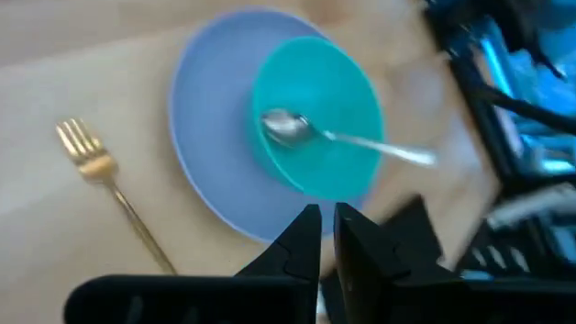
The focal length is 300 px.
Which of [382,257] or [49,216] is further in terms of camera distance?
[49,216]

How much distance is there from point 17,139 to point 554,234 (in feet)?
3.07

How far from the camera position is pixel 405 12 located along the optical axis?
0.53 metres

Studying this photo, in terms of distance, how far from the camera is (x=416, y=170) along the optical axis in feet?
1.54

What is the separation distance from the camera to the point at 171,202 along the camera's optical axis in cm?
26.5

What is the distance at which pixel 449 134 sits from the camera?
1.794 ft

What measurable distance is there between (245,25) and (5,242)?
271 mm

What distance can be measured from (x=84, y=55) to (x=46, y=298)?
0.19 meters

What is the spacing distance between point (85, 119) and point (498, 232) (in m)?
0.81

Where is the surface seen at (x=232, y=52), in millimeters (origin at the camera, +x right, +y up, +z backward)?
(-58, 114, -313)

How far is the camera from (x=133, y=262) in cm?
24.0

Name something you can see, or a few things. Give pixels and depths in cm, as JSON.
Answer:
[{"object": "gold fork", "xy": [98, 167], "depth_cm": 23.5}]

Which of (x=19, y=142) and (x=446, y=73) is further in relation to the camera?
(x=446, y=73)

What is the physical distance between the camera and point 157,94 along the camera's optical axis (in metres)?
0.27

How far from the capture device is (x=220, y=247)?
0.28m

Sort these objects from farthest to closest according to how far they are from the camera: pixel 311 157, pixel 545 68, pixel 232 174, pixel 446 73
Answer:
pixel 545 68, pixel 446 73, pixel 311 157, pixel 232 174

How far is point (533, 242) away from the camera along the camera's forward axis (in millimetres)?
639

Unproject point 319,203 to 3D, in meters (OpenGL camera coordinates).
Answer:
(0.036, -0.047, -0.341)
